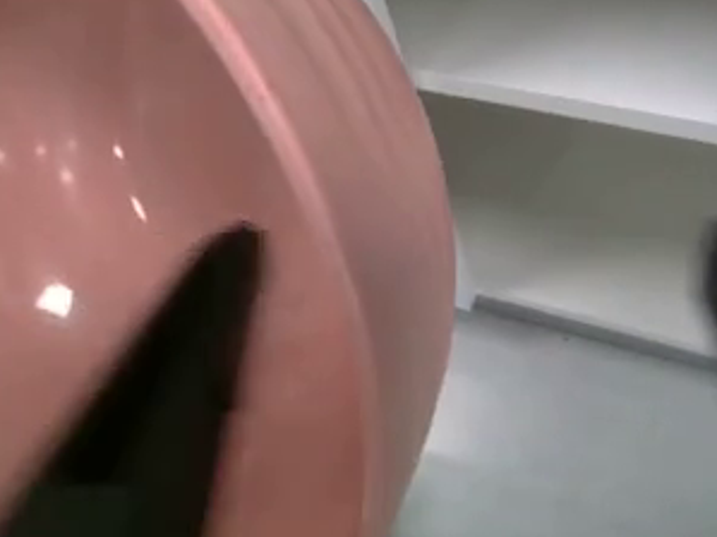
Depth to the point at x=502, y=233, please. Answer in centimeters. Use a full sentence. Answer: Seen from the camera, the point at x=502, y=233 lies at a depth of 67.9 centimeters.
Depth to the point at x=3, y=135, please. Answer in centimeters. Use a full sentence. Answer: Seen from the camera, the point at x=3, y=135 lies at a depth of 17.0 centimeters.
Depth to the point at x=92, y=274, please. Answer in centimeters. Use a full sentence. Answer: Seen from the camera, the point at x=92, y=274 lies at a depth of 17.7 centimeters.
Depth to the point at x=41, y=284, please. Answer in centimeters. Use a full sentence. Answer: Seen from the camera, the point at x=41, y=284 lies at a depth of 17.6 centimeters.
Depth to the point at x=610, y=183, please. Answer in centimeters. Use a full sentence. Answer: Seen from the camera, the point at x=610, y=183 lies at a depth of 66.1 centimeters.
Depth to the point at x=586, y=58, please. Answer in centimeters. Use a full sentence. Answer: Seen from the camera, the point at x=586, y=58 lies at a depth of 40.3 centimeters.
